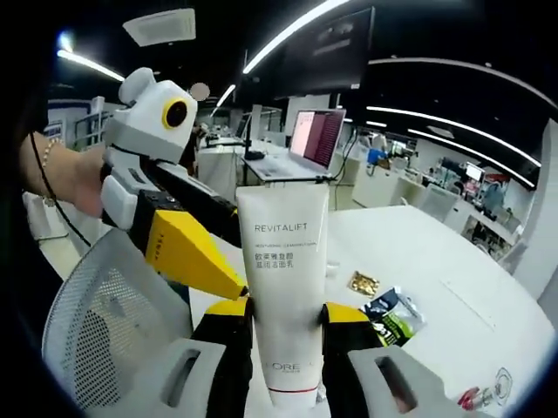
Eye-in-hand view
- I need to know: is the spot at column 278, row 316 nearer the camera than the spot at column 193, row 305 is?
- Yes.
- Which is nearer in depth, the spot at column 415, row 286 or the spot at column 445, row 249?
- The spot at column 415, row 286.
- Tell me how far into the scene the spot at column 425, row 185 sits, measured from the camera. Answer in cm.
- 204.6 cm.
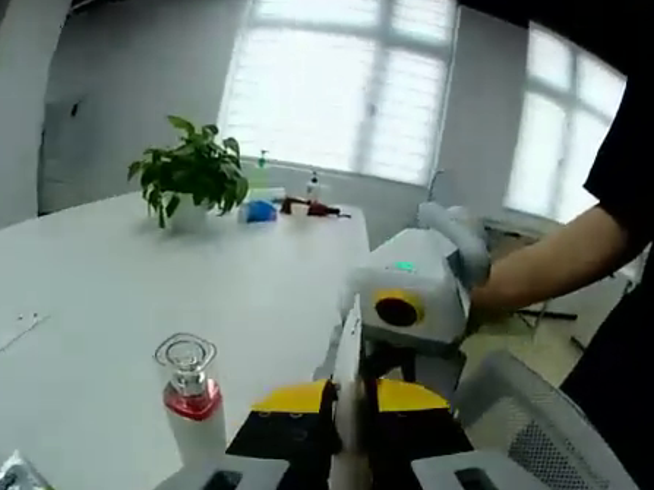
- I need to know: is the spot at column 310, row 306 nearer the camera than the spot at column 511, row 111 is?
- Yes.
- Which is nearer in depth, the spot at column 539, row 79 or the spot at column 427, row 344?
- The spot at column 427, row 344.
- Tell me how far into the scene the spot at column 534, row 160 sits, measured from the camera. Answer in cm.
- 220.0 cm.
